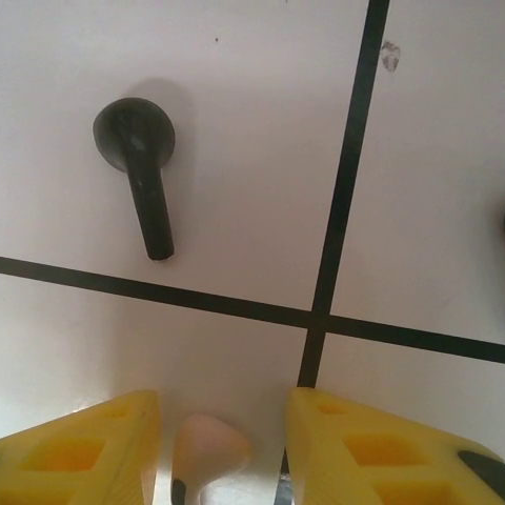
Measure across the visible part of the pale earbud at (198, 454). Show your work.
Actual size ≈ 1.6 cm
Edges: (174, 476), (232, 427)
Size in pixels = √((232 − 174)² + (476 − 427)²) = 76 px
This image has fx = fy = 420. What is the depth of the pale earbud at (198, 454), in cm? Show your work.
Distance = focal length × actual size / size in pixels = 420 × 1.6 / 76 = 8.8 cm
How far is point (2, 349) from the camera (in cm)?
9.9
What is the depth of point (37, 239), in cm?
9.5
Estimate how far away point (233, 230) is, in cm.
9.0
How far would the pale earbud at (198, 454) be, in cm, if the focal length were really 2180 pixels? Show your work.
Distance = focal length × actual size / size in pixels = 2180 × 1.6 / 76 = 45.9 cm
